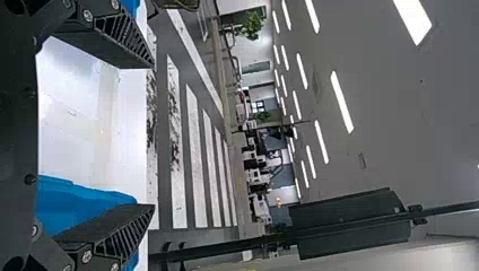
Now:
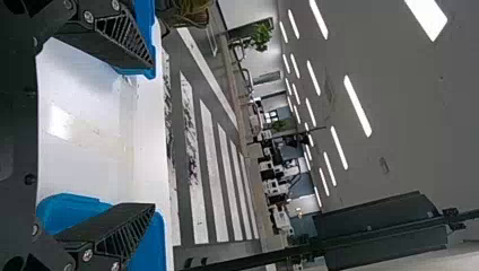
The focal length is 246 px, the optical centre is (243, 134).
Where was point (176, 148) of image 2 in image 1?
[160, 133]
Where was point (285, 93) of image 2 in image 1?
[273, 84]
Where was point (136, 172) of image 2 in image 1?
[113, 155]
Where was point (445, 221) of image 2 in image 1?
[410, 217]
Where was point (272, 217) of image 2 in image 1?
[252, 205]
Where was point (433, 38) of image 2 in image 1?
[417, 42]
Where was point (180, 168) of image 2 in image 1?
[162, 153]
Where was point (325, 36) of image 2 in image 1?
[316, 30]
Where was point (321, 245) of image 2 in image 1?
[296, 234]
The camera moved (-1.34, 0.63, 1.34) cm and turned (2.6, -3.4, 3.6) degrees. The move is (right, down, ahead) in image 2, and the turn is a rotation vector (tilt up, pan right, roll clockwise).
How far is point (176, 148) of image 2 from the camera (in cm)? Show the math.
Match in image 1: (160, 133)
Lens distortion: small
Corrected for the turn = (160, 133) rotated by (-2.6, 3.4, -3.6) degrees = (176, 149)
Disparity in y = 149 - 148 = 1 px, too small to triangulate
Depth by eye ≈ 265.5 cm
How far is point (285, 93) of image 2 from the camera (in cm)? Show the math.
Match in image 1: (273, 84)
Lens distortion: small
Corrected for the turn = (273, 84) rotated by (-2.6, 3.4, -3.6) degrees = (285, 93)
Disparity in x = 285 - 285 = 0 px, too small to triangulate
Depth by eye ≈ 794.7 cm
